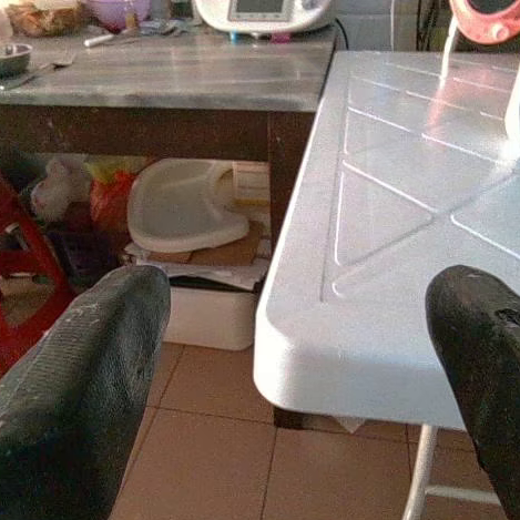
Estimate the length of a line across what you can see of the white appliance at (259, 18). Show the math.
Physical size ≈ 25.3 cm
Edge pixels: (203, 18), (334, 18)
Apparent size = 334 − 203 = 131 px
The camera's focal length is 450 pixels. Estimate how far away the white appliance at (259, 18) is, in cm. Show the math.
Depth = focal length × physical size / apparent size = 450 × 25.3 / 131 = 86.9 cm
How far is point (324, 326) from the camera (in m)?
0.191
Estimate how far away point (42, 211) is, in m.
1.251
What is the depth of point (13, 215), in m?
1.010
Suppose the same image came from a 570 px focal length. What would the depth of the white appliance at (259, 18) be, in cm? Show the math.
Depth = focal length × physical size / apparent size = 570 × 25.3 / 131 = 110.1 cm
